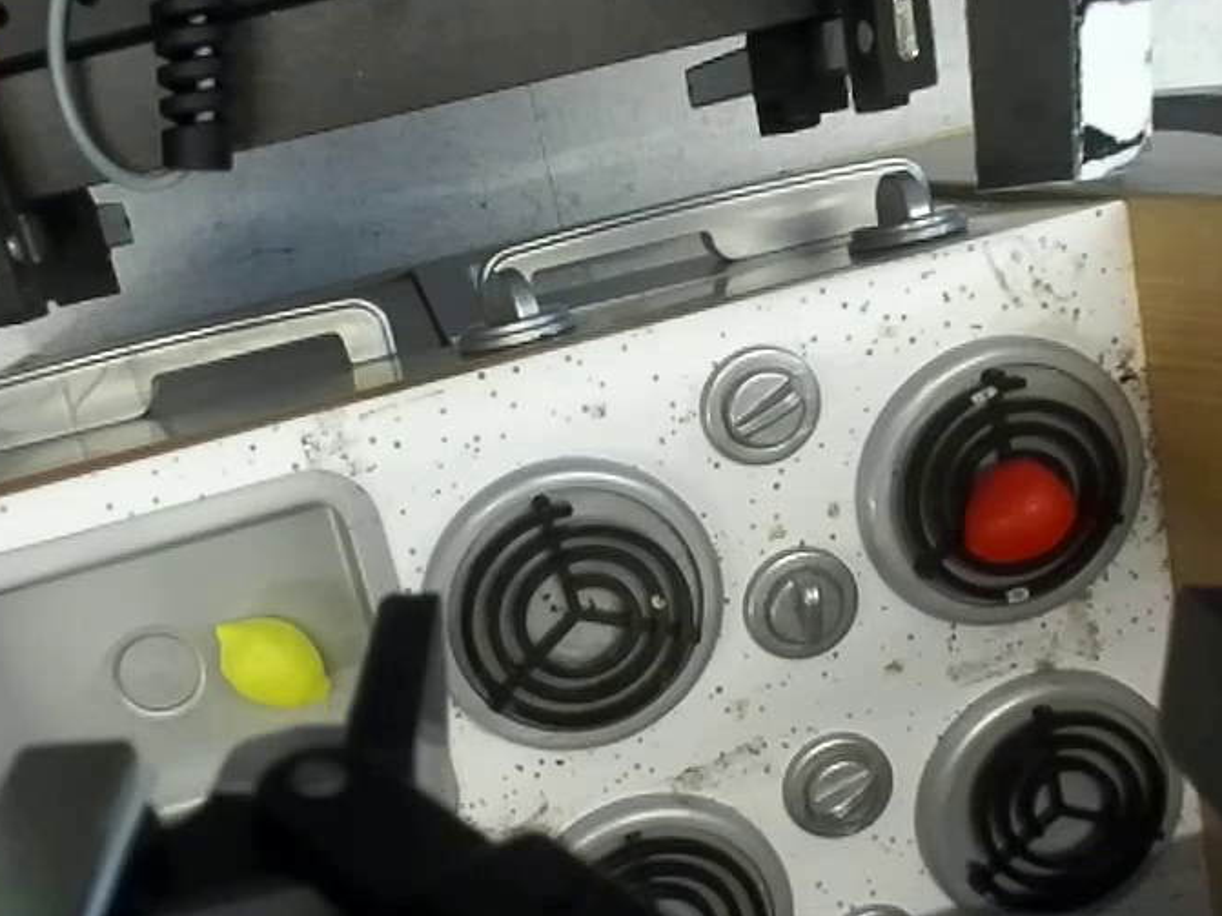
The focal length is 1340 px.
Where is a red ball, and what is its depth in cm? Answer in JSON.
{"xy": [1018, 501], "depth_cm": 59.7}
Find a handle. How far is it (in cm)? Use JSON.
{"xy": [48, 401], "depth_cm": 86.3}
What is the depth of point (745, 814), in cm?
62.4
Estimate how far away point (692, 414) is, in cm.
57.8
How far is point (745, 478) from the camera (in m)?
0.587
